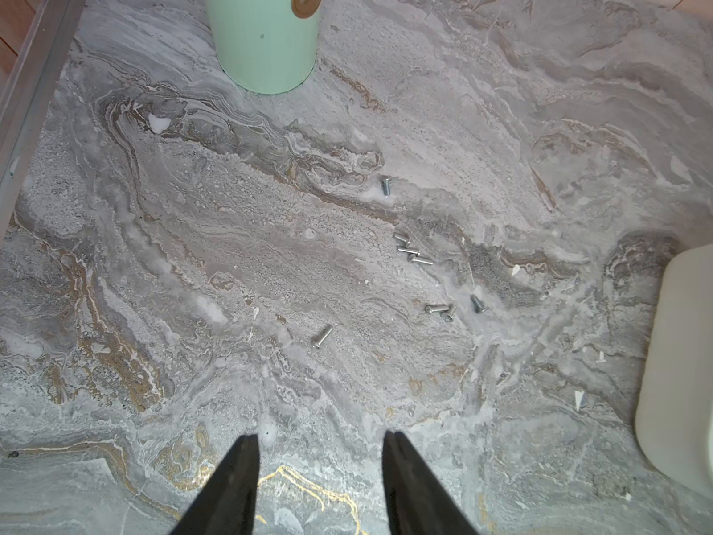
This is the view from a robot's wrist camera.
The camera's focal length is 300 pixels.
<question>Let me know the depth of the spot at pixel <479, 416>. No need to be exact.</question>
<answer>around 29 cm</answer>
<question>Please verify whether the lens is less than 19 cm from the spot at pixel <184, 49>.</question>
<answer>no</answer>
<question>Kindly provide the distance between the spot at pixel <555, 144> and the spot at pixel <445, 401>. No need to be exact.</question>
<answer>around 29 cm</answer>
